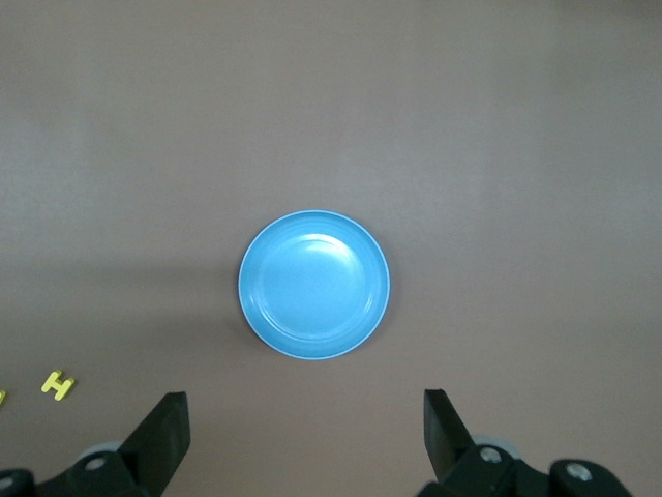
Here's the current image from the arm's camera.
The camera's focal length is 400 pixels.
Please determine how far apart the blue plate at <316, 285> and the spot at <93, 446> are. Give it in mm. Roughly is fine. Format: JSON
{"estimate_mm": 381}
Next, the distance between the spot at <359, 135> and the spot at <312, 21>. Give it in mm. Roughly is fine. Format: JSON
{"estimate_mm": 162}
Compute the norm of the vector from the spot at <264, 128> to the spot at <364, 384>. Give it in mm. Roughly is fine. Format: JSON
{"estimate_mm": 374}
Calculate the distance from the spot at <297, 304> to the spot at <119, 271>. Give it in mm. Roughly is fine. Format: JSON
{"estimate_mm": 243}
Estimate how far from the lens the blue plate at <316, 285> is. Give it in mm. Roughly is fine. Format: JSON
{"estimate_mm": 541}
what is distance of the spot at <312, 21> to the camera
Give it in mm. Roughly is fine. Format: JSON
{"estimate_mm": 527}
Distance from camera to the spot at <359, 135>: does it exceed 300 millimeters? Format: JSON
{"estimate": true}
Tell me how far into the scene the spot at <364, 384> sits, measured from the camera. Give it in mm. Roughly is fine. Format: JSON
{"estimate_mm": 556}
